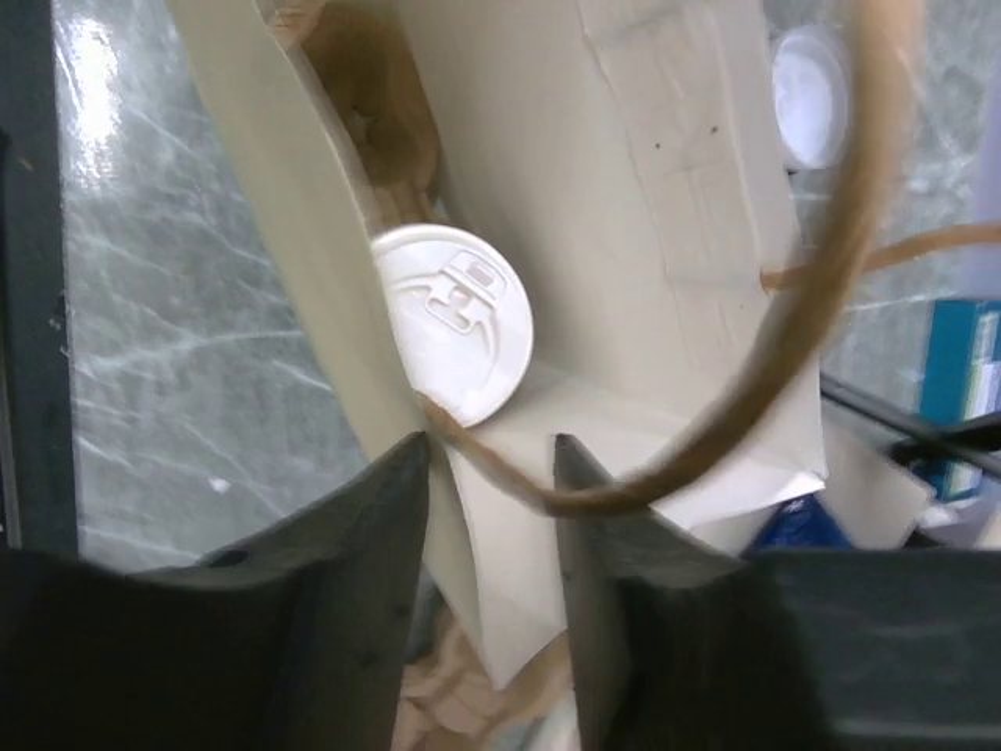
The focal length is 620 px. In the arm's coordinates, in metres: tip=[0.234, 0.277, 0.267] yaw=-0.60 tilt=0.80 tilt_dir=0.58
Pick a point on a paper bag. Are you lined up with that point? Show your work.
Paper bag: pixel (610, 136)
Going straight down, the gripper lands at: (402, 377)
Offset right in the image ~ 0.053 m
Offset up in the image ~ 0.084 m
Image right, in the arm's axes = (cos(yaw), sin(yaw)) = (cos(-0.60), sin(-0.60)) = (0.825, -0.565)
Image up, in the arm's axes = (-sin(yaw), cos(yaw)) = (0.565, 0.825)
Move = offset right * image right + offset up * image up = 0.053 * (0.825, -0.565) + 0.084 * (0.565, 0.825) = (0.091, 0.039) m
New position = tip + move = (0.234, 0.277) + (0.091, 0.039) = (0.325, 0.316) m
Length of the move = sqrt(0.091**2 + 0.039**2) = 0.099 m
Lined up (within 0.02 m)? 0.099 >= 0.02, so no
